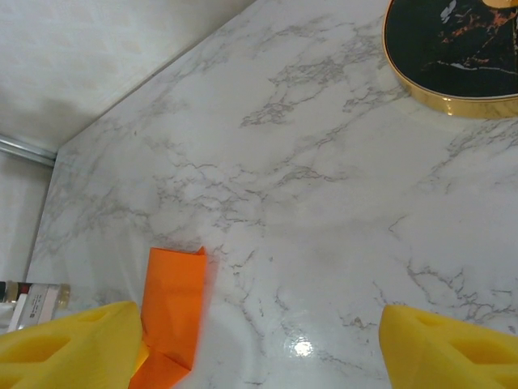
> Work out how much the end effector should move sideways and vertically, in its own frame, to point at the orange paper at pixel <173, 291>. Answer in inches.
Left by 3.5 inches, down by 5.8 inches
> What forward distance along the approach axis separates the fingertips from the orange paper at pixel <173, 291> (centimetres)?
Approx. 18.0 centimetres
